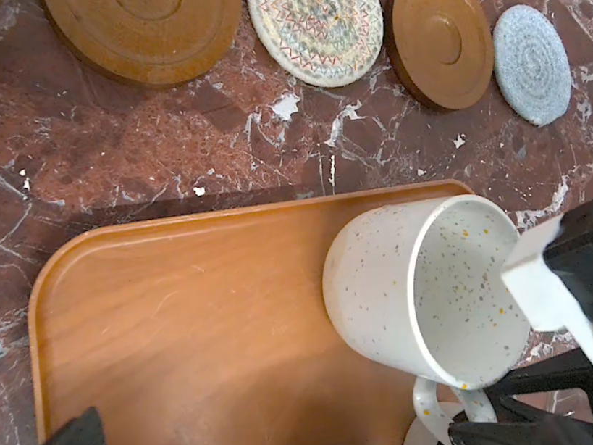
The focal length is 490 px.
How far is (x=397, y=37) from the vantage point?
0.347 meters

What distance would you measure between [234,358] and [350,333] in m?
0.067

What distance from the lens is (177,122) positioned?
280mm

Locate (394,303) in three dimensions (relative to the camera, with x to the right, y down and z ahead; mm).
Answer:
(49, 36, 243)

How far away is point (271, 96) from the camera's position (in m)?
0.308

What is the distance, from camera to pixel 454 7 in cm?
38.0

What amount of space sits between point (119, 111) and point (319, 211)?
5.21 inches

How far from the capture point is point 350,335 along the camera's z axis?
0.283 m

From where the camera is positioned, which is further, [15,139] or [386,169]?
[386,169]

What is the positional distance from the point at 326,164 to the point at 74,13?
0.168m

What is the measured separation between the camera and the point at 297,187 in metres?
0.315

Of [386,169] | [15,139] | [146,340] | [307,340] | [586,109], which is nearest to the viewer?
[15,139]

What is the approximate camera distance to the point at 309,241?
1.025 feet

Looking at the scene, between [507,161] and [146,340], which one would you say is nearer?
[146,340]

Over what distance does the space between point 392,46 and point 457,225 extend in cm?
14.3

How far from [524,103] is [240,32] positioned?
0.881 feet

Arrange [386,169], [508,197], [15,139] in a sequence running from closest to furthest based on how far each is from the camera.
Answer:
[15,139]
[386,169]
[508,197]

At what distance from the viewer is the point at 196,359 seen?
0.907 ft

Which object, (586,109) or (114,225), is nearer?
(114,225)

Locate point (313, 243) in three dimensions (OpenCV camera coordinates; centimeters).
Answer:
(1.2, 1.1, 31.4)

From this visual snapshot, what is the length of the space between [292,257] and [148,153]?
0.338ft

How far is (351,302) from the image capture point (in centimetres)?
27.2

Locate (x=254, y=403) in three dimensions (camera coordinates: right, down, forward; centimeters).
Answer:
(-2.3, 9.4, 29.1)
